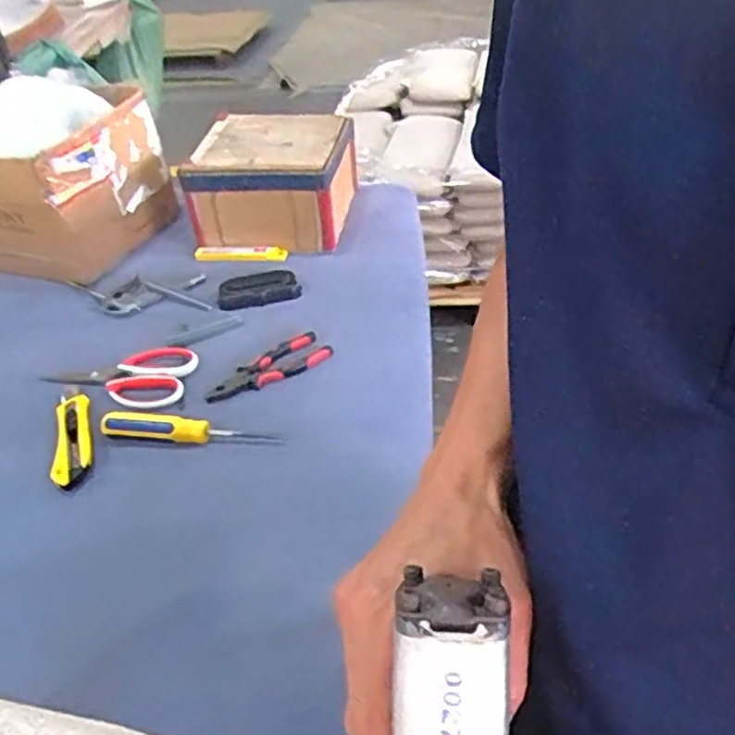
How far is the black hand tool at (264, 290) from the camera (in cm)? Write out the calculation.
Edge pixels: (217, 299), (301, 286)
Actual size parallel to the image plane ≈ 11.7 cm
Size in the image = √((301 - 217)² + (299 - 286)²) = 85 px
Focal length ≈ 720 px
Distance from the camera = focal length × actual size / size in the image = 720 × 11.7 / 85 = 99.1 cm
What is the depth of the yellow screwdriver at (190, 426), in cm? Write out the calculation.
Edge pixels: (100, 422), (282, 439)
Actual size parallel to the image plane ≈ 19.7 cm
Size in the image = √((282 - 100)² + (439 - 422)²) = 183 px
Distance from the camera = focal length × actual size / size in the image = 720 × 19.7 / 183 = 77.5 cm
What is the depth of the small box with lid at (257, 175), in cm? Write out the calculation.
Edge pixels: (178, 178), (357, 178)
Actual size parallel to the image plane ≈ 27.6 cm
Size in the image = 357 - 178 = 179 px
Distance from the camera = focal length × actual size / size in the image = 720 × 27.6 / 179 = 111.0 cm
